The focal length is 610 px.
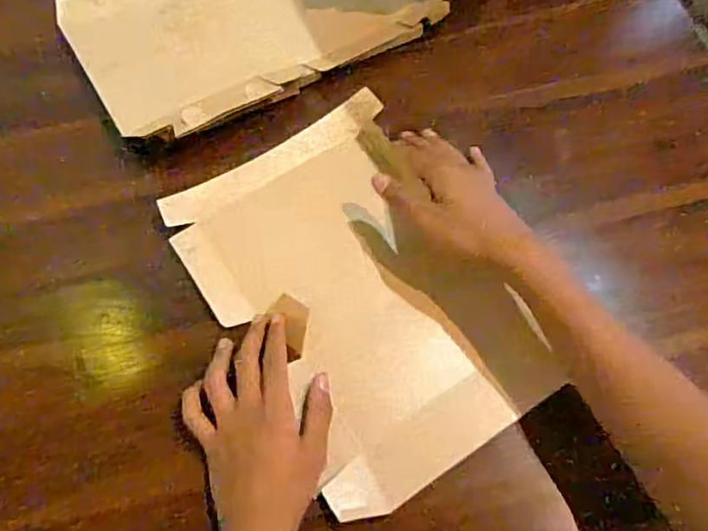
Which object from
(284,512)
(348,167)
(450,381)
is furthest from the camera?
(348,167)

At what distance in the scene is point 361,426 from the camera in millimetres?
484

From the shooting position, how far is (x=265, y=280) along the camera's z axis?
0.543m

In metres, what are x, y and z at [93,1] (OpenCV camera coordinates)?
(-0.267, -0.270, 0.633)

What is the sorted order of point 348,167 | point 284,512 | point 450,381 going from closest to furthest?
1. point 284,512
2. point 450,381
3. point 348,167

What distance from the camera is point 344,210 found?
22.33 inches

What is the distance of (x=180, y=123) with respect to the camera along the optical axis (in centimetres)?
56.6

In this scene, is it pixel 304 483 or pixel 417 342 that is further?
pixel 417 342

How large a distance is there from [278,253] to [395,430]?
18.8 cm

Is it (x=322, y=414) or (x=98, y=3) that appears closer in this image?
(x=322, y=414)

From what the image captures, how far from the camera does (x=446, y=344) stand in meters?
0.510

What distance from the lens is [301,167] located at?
1.916 ft

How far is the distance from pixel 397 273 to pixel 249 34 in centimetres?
30.1

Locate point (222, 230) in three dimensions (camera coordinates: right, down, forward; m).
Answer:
(-0.118, -0.031, 0.557)

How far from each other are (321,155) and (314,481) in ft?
0.967

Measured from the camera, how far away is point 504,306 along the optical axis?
51.3 centimetres

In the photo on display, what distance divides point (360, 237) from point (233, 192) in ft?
0.414

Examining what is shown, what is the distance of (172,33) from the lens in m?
0.629

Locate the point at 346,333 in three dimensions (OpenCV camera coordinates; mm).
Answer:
(-6, 58, 520)

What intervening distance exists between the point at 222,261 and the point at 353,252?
0.116m

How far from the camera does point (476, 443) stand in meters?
0.477

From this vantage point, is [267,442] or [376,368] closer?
[267,442]

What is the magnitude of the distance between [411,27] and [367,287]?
282 mm
